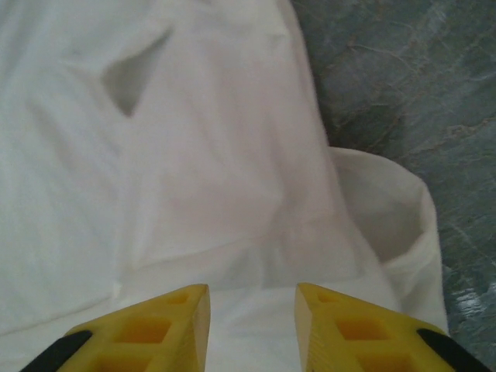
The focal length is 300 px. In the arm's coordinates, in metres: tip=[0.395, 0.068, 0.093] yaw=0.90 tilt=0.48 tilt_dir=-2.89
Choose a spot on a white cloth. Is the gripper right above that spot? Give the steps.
White cloth: pixel (167, 162)
Where the gripper would land: (297, 238)
Gap right in the picture ≈ -0.082 m
Gap up in the picture ≈ 0.033 m
Picture right, in the arm's axes = (cos(yaw), sin(yaw)) = (cos(0.90), sin(0.90)) = (0.622, 0.783)
Picture up, in the arm's axes = (-sin(yaw), cos(yaw)) = (-0.783, 0.622)
Move = gap right · picture right + gap up · picture up = -0.082 · (0.622, 0.783) + 0.033 · (-0.783, 0.622) = (-0.077, -0.044) m
Target = tip + move = (0.395, 0.068) + (-0.077, -0.044) = (0.318, 0.024) m
Length of the move = √((-0.077)² + (-0.044)²) = 0.089 m
Lined up (within 0.02 m)? 0.089 ≥ 0.02, so no
